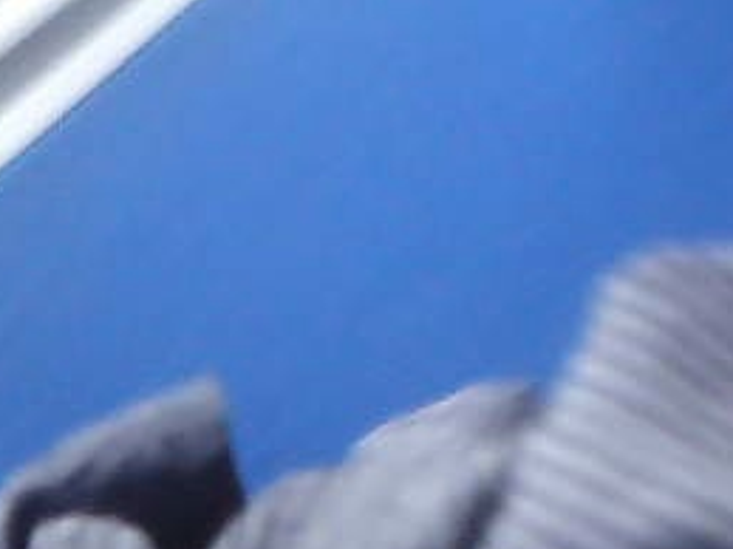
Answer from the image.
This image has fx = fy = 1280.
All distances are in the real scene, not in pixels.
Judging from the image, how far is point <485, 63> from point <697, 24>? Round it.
3 inches
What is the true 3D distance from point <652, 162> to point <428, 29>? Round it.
3 inches
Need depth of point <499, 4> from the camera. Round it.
13 inches
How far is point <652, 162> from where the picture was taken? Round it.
14 inches
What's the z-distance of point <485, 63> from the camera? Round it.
13 inches
